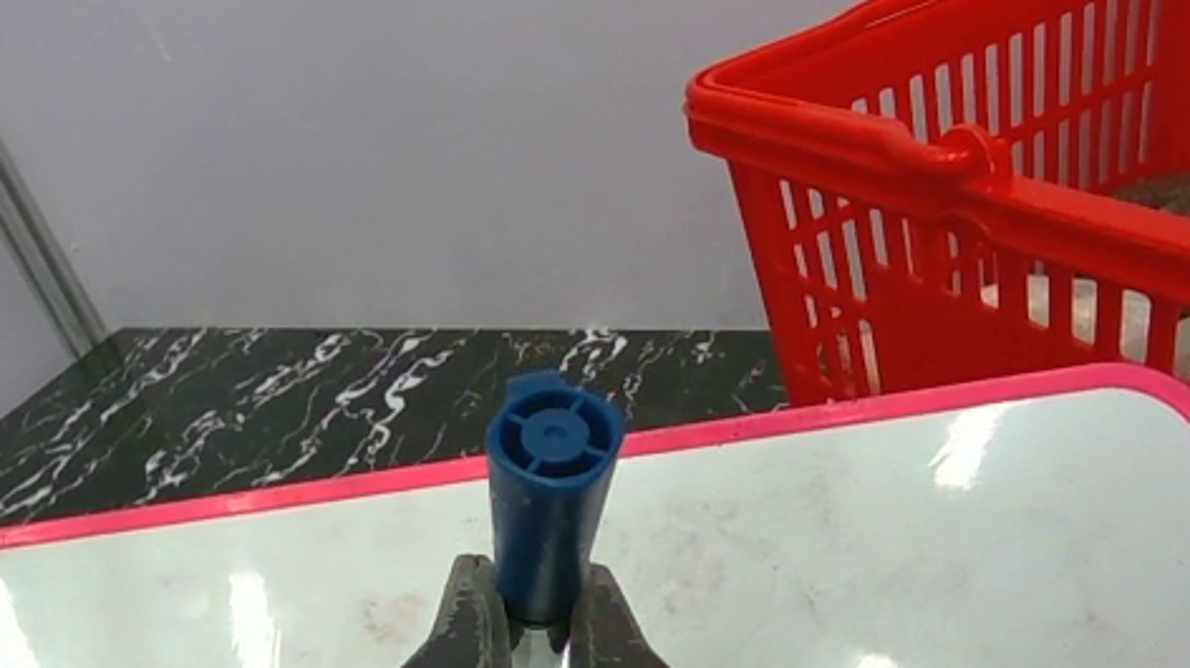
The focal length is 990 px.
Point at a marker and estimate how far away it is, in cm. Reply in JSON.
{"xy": [555, 482], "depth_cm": 8.9}
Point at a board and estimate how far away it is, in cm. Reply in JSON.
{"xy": [954, 581], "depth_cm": 22.5}
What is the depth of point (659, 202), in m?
0.667
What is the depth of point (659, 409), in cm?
64.2
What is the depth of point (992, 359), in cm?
32.1
